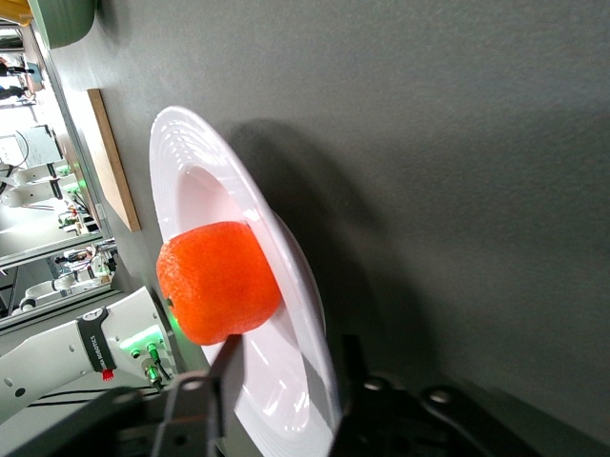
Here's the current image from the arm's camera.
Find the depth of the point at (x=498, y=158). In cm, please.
about 8.8 cm
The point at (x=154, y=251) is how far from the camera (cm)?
about 57.7 cm
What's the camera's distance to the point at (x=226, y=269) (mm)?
about 172 mm
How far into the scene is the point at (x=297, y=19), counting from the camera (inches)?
about 5.2 in
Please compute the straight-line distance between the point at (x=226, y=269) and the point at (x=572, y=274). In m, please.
about 0.133 m
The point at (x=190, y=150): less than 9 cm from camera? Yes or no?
no
